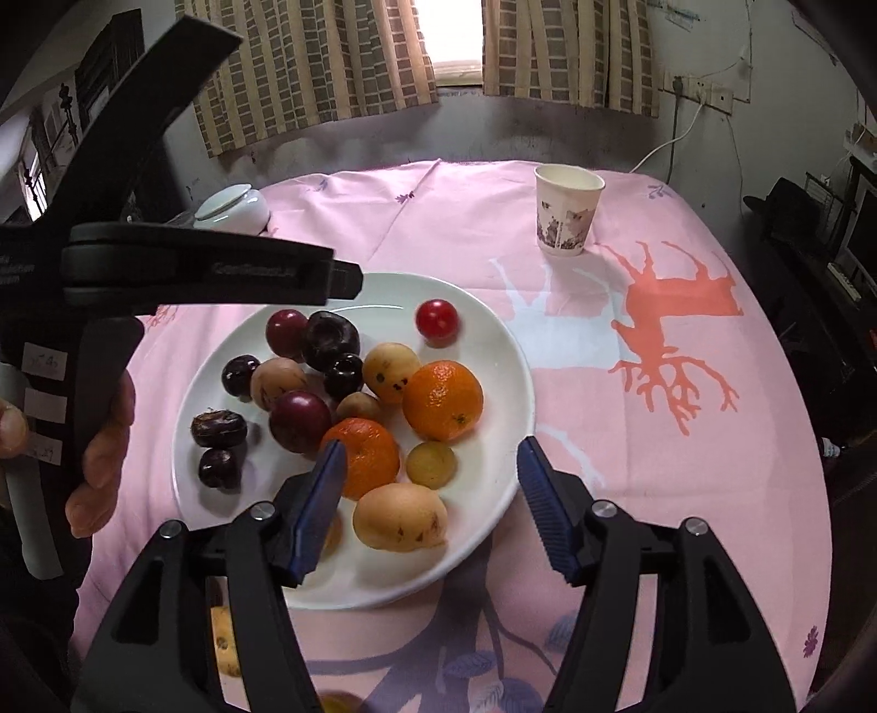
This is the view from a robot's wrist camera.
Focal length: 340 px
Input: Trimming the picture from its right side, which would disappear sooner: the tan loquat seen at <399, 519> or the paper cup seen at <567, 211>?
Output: the paper cup
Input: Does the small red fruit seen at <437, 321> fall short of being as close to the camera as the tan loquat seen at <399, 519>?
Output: yes
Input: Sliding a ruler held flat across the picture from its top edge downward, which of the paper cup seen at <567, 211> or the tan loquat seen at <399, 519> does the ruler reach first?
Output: the paper cup
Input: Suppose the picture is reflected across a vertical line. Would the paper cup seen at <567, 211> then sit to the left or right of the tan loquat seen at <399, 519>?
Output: left
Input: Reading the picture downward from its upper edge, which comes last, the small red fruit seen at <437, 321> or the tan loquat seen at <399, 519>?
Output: the tan loquat
